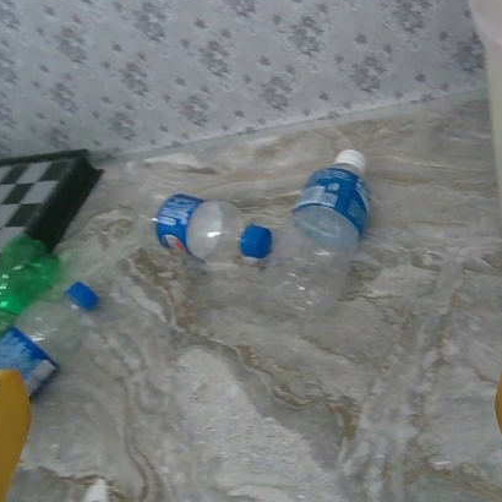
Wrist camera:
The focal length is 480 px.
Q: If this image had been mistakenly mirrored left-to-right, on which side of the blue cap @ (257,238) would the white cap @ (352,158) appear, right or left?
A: Left.
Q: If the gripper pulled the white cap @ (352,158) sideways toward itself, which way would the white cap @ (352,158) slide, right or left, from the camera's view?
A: Left.
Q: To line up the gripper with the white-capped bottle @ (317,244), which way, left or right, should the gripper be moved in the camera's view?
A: Right.
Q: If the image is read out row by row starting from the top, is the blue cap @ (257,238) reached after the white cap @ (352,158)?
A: Yes.
